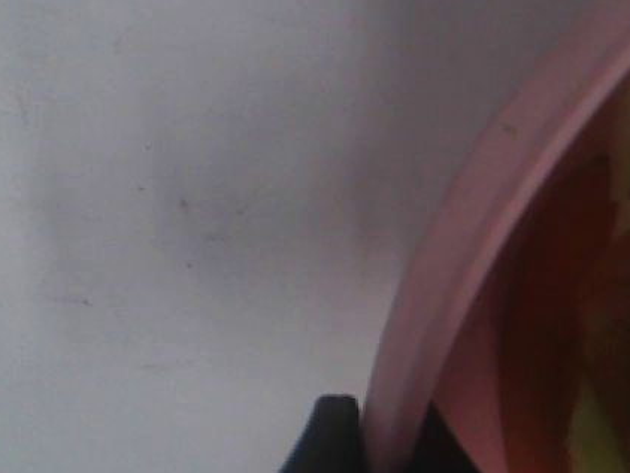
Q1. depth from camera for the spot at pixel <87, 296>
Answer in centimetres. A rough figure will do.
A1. 17

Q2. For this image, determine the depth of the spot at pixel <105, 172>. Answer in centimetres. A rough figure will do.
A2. 16

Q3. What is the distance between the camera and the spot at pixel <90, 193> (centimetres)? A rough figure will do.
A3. 16

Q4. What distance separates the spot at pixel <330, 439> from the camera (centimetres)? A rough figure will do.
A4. 10

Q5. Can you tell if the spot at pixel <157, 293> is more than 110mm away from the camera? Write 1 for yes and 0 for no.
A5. 1

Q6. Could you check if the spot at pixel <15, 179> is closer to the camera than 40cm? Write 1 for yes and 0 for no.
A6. 1

